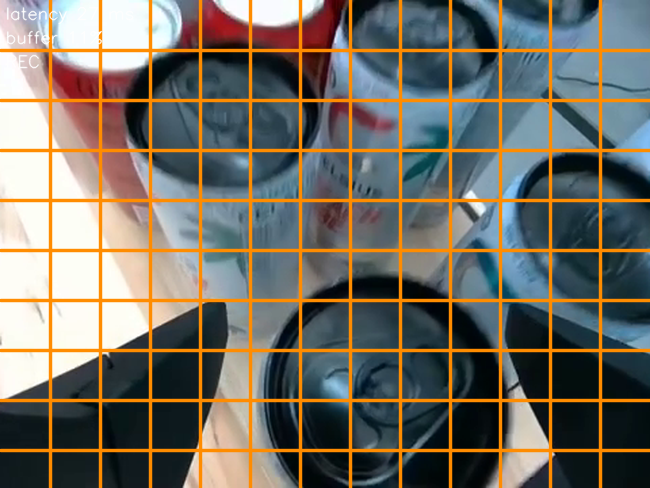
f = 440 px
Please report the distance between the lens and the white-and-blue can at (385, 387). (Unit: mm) 128 millimetres
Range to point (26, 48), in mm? 386 millimetres
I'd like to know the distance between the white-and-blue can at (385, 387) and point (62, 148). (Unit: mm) 334 millimetres
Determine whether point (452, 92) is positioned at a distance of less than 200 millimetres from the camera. yes
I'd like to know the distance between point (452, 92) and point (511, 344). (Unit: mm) 83 millimetres
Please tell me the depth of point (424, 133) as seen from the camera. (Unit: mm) 154 millimetres
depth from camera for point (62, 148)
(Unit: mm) 346 millimetres
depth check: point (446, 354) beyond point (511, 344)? yes
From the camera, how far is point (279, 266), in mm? 165 millimetres
